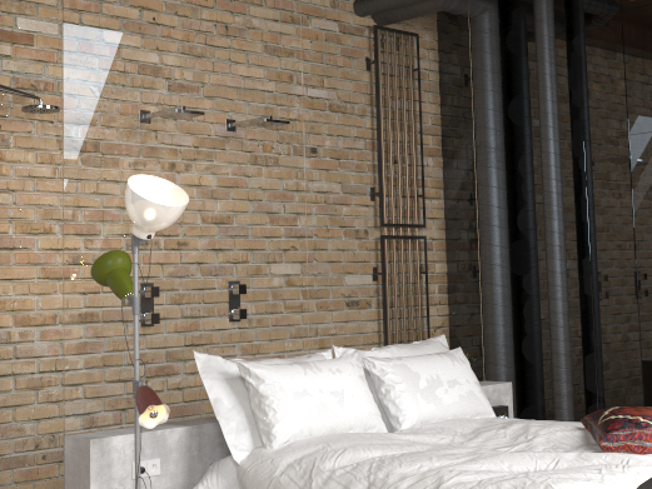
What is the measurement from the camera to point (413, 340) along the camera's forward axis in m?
6.35

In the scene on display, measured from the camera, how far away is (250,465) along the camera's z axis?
4.76 meters

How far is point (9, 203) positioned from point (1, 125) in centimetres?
41

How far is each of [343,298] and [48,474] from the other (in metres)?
1.79

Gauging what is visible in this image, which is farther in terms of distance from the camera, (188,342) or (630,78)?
(630,78)

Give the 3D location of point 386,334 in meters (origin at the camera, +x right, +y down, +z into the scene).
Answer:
(0.34, 0.50, 6.20)

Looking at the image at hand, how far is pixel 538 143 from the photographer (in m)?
7.55

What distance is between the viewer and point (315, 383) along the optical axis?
5064 millimetres

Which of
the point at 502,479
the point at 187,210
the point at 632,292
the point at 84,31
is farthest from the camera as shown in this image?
the point at 632,292

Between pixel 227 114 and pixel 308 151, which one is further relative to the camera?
pixel 308 151

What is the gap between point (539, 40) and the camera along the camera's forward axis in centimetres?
723

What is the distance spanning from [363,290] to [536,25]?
2.38 m

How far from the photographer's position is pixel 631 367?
7020 mm

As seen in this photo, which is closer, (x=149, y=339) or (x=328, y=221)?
(x=149, y=339)

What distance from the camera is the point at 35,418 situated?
5.91 m

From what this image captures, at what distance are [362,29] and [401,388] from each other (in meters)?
2.06

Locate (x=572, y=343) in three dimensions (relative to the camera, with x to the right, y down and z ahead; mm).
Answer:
(1636, 654, 7351)

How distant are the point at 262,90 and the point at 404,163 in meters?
1.10

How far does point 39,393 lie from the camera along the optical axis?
19.5 ft

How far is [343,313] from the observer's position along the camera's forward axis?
19.6 feet

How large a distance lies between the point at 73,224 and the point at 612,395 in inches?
151

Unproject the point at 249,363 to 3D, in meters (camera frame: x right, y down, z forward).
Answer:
(-0.34, 0.52, 4.98)

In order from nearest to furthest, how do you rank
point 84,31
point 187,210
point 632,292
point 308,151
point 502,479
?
point 502,479, point 84,31, point 187,210, point 308,151, point 632,292
